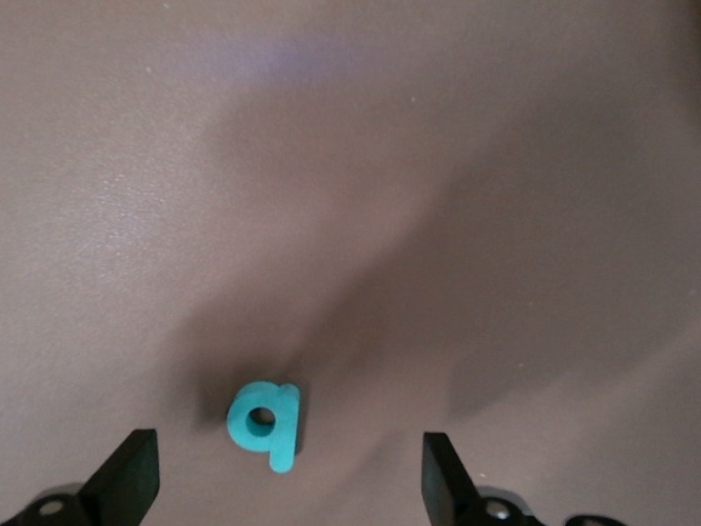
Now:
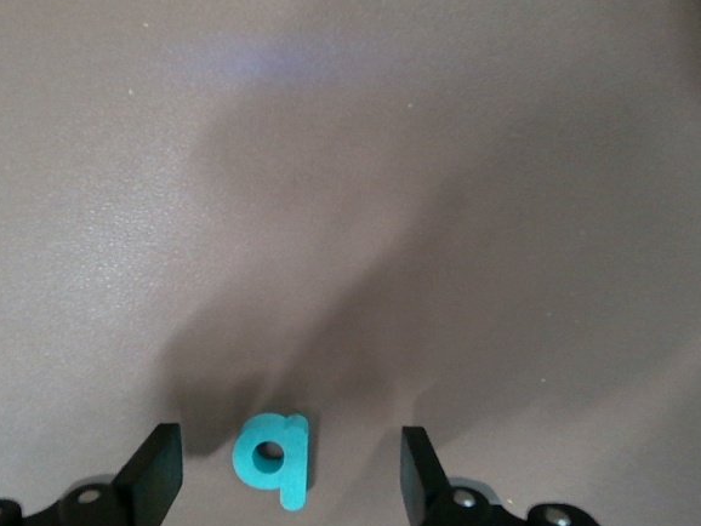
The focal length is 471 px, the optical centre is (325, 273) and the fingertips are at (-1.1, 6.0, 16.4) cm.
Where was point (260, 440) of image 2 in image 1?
[253, 406]
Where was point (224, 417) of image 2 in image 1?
[222, 383]
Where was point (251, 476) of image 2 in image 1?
[244, 439]
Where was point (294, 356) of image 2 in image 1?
[294, 333]
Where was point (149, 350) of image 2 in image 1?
[153, 317]
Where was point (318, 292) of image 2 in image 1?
[318, 271]
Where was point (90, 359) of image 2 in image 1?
[97, 322]
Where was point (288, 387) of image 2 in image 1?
[283, 358]
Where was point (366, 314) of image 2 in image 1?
[365, 295]
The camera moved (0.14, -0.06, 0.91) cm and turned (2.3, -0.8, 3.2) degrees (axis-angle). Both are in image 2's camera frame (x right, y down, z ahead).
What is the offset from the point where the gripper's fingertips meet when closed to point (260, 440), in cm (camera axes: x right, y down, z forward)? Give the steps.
Match in image 1: (253, 406)
Lens distortion: small, but the point shifts too little to triangulate reliably
Depth: about 15.0 cm
Right of the camera = (x - centre x) * depth / focal length = (260 - 325) * 15.0 / 471 = -2.1 cm
Down from the camera = (y - centre y) * depth / focal length = (440 - 273) * 15.0 / 471 = 5.3 cm
From the fingertips = (right, down, depth) - fingertips = (-2.1, 5.3, 15.0) - (-1.1, 6.0, 16.4) = (-1.0, -0.7, -1.4) cm
Is that point where the fingertips would close? yes
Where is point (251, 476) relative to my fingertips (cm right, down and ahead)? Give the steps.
Match in image 1: (244, 439)
Lens distortion: small, but the point shifts too little to triangulate reliably
Depth: about 15.3 cm
Right of the camera = (x - centre x) * depth / focal length = (251 - 325) * 15.3 / 471 = -2.4 cm
Down from the camera = (y - centre y) * depth / focal length = (476 - 273) * 15.3 / 471 = 6.6 cm
From the fingertips = (right, down, depth) - fingertips = (-2.4, 6.6, 15.3) - (-1.1, 6.0, 16.4) = (-1.3, 0.6, -1.1) cm
Is that point where the fingertips would close? yes
